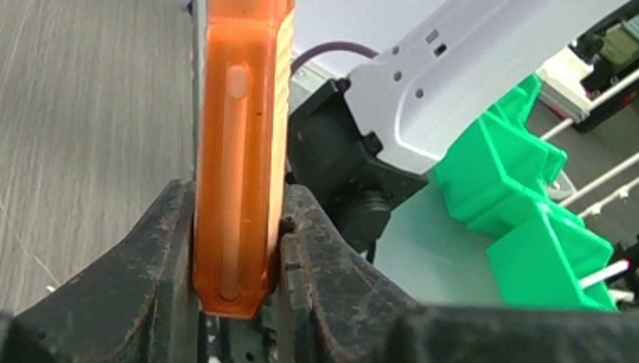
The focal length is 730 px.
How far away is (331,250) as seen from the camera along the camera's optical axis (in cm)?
10.3

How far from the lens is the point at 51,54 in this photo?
1.677 ft

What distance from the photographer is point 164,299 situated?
0.280 feet

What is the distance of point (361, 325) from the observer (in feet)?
0.26

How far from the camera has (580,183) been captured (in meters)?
3.91

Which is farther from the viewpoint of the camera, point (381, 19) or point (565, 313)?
point (381, 19)

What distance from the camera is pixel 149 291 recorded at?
0.283 ft

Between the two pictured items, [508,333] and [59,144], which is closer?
[508,333]

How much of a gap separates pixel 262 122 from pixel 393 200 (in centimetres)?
35.0

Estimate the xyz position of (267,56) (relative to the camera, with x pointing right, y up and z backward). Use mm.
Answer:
(-8, 18, -105)

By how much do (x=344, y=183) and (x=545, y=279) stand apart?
0.37 m

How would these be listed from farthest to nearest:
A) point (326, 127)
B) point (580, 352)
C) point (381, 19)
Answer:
point (381, 19), point (326, 127), point (580, 352)

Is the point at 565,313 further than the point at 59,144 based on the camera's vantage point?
No

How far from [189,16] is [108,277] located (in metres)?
0.64

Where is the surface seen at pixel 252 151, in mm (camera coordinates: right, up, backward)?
(-10, 5, -108)

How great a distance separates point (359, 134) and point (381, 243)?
10.02 inches

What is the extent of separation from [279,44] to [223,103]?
12 millimetres

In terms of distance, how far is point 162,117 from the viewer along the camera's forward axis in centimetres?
56.3

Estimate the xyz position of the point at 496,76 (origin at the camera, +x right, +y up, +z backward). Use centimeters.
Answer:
(9.5, 5.8, -40.5)

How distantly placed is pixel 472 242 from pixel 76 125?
1.514 feet

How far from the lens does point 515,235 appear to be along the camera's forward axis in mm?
779

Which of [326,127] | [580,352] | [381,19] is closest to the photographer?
[580,352]

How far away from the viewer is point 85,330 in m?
0.07
